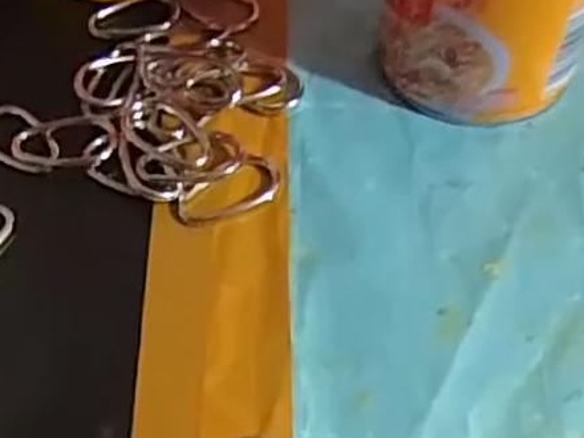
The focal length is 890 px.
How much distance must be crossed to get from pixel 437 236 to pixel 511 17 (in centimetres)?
6.5

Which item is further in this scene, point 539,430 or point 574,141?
point 574,141

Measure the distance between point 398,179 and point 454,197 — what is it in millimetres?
17

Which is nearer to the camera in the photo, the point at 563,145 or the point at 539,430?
the point at 539,430

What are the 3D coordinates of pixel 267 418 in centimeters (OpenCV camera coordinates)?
(-0.7, 5.2, 23.3)

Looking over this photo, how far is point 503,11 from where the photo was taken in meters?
0.251

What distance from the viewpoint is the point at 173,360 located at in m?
0.243

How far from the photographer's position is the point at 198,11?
1.056ft

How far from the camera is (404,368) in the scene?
24.0cm

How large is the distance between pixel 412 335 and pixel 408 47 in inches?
3.58

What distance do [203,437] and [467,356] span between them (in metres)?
0.073

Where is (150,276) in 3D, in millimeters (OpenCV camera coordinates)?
(-41, 17, 258)

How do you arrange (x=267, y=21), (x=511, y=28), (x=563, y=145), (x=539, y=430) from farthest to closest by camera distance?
1. (x=267, y=21)
2. (x=563, y=145)
3. (x=511, y=28)
4. (x=539, y=430)

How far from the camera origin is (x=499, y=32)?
256 mm

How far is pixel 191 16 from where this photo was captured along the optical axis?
32.0 cm

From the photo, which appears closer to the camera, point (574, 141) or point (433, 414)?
point (433, 414)

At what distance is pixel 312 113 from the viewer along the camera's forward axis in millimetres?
292

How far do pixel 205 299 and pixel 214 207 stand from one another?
0.032 meters

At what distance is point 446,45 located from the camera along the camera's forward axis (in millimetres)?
267

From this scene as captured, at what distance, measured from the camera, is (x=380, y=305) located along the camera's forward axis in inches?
9.83

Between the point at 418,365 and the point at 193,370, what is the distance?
6.0 cm

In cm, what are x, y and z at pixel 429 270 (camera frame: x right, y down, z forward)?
(3.9, 1.4, 25.7)

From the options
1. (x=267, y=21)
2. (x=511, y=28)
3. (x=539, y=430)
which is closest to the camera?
(x=539, y=430)
